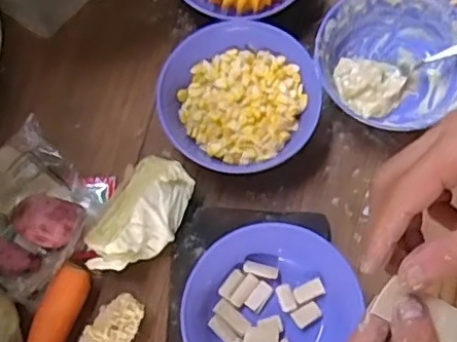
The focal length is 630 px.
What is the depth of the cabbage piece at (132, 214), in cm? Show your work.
Endpoints: (177, 161), (104, 272)
Physical span: about 11.8 cm
Apparent span = sqrt((177 - 104)^2 + (272 - 161)^2) = 133 px
Depth = focal length * physical span / apparent span = 630 * 11.8 / 133 = 55.9 cm
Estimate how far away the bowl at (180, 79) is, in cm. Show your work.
Endpoints: (155, 96), (323, 97)
Physical span: about 16.0 cm
Apparent span = sqrt((323 - 155)^2 + (97 - 96)^2) = 168 px
Depth = focal length * physical span / apparent span = 630 * 16.0 / 168 = 60.0 cm
